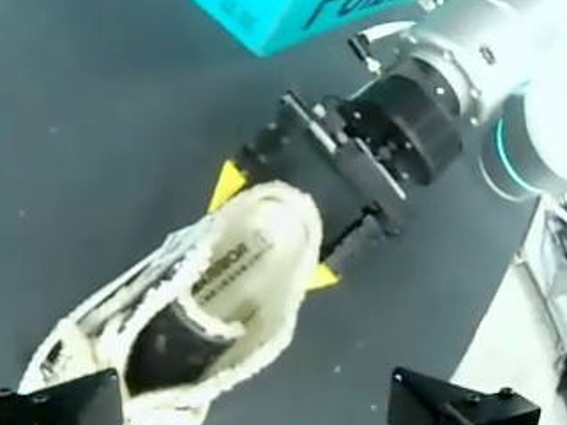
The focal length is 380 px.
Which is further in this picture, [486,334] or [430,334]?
[486,334]

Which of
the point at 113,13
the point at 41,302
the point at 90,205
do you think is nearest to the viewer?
the point at 41,302

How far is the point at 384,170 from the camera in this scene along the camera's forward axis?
25.8 centimetres

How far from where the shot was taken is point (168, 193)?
0.278 m

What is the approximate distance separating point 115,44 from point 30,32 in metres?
0.092

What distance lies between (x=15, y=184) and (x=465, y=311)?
450 mm

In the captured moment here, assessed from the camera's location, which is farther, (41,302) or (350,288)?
(350,288)

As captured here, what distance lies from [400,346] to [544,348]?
1.990 metres

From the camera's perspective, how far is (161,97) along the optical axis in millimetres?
302

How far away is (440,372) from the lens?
0.333m

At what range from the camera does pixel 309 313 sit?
29.3 centimetres

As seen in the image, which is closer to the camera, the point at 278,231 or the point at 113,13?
the point at 278,231

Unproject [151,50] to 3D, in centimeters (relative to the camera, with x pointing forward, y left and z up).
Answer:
(31.4, 12.1, 15.6)

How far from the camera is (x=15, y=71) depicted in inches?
9.95

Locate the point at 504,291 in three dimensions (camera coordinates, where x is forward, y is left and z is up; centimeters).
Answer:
(154.8, -107.2, -35.4)

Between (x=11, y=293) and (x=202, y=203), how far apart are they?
0.161m

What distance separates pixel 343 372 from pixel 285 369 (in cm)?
5.4

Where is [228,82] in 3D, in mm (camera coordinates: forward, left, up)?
(336, 50, 124)

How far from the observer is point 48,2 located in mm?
287

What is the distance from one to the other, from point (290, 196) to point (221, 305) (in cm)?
9.1

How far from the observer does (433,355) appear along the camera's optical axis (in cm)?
33.5

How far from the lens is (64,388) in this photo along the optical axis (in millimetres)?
74

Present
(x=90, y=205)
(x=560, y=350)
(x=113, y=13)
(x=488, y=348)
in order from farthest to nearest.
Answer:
(x=560, y=350) > (x=488, y=348) > (x=113, y=13) > (x=90, y=205)
